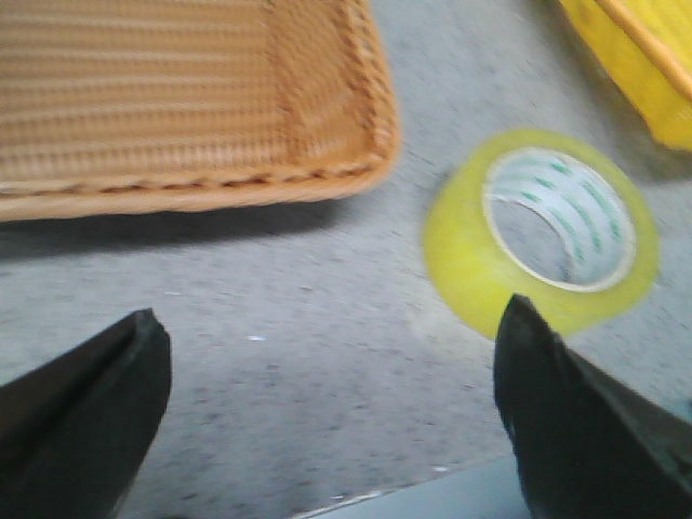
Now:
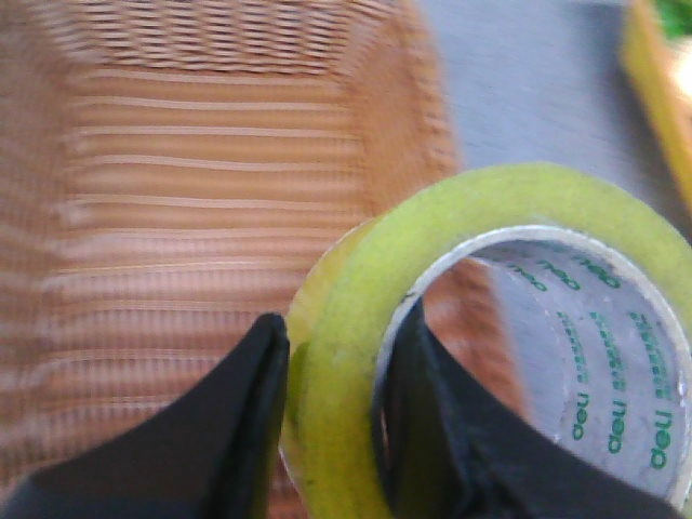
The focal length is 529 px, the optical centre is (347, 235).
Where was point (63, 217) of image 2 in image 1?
out of view
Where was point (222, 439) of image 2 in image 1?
on the gripper
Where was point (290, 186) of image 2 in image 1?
out of view
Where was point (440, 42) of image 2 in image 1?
out of view
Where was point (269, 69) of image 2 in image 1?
out of view
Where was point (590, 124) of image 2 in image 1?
out of view
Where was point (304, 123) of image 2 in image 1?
out of view
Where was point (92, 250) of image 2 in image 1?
out of view
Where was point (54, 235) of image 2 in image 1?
out of view
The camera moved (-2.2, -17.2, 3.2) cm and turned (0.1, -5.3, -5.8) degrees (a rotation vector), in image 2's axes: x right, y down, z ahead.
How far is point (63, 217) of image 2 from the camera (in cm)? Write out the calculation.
In image 1: out of view, so can't triangulate
Depth by eye ≈ 28.6 cm
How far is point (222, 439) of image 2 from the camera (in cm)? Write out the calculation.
In image 1: it moves with the camera, so can't triangulate
Depth by eye ≈ 6.8 cm
